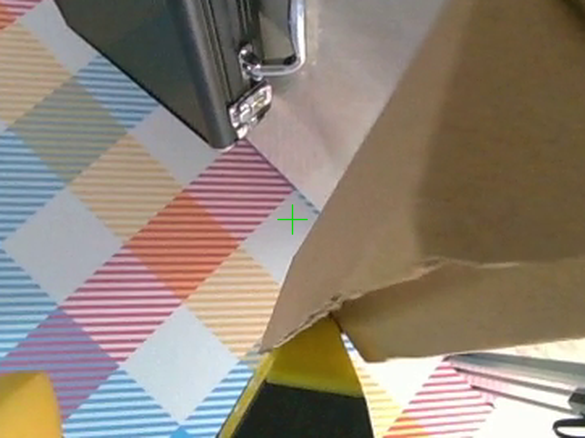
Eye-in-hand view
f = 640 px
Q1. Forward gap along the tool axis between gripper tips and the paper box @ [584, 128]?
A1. 0.4 inches

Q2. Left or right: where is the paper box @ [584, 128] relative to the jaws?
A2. right

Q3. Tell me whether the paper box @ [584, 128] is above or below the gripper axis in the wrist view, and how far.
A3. up: 1.5 inches

